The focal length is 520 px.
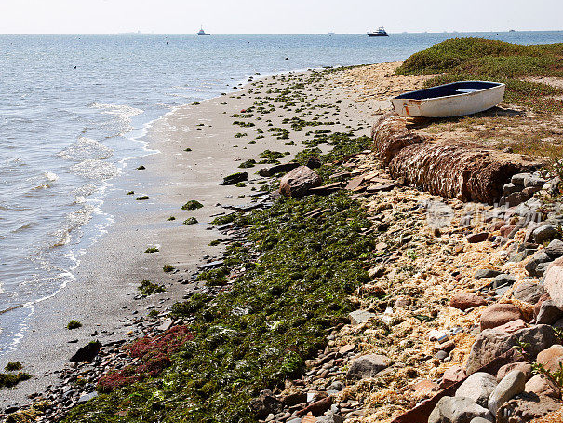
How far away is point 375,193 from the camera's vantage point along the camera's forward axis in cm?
1513

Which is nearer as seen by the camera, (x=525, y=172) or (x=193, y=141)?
(x=525, y=172)

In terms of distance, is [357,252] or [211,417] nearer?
[211,417]

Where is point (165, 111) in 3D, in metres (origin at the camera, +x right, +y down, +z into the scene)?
(-9.33, -8.02, 41.33)

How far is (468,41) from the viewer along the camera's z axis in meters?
43.9

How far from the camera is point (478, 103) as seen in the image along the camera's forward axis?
1984 centimetres

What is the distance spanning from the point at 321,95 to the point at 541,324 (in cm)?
3449

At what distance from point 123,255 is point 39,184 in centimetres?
1007

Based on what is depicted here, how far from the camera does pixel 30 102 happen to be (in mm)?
49398

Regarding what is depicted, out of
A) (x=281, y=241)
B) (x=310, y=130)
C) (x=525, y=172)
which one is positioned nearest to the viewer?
(x=525, y=172)

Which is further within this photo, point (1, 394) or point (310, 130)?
point (310, 130)

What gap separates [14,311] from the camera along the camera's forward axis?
12294 mm

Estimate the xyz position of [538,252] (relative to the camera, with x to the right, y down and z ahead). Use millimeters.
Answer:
(3971, 642, 8212)

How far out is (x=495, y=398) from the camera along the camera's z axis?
16.9 ft

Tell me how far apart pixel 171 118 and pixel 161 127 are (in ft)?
9.69

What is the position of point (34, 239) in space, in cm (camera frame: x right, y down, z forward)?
(-797, 92, 1646)

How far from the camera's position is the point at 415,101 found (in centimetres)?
1913

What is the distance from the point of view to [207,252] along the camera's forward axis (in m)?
14.6

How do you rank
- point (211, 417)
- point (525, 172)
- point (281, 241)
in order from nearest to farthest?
point (211, 417), point (525, 172), point (281, 241)

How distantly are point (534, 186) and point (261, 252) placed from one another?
6.69 m

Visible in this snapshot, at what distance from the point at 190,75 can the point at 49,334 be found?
2582 inches

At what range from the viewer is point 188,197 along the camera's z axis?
19222 millimetres

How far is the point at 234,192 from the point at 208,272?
6591mm
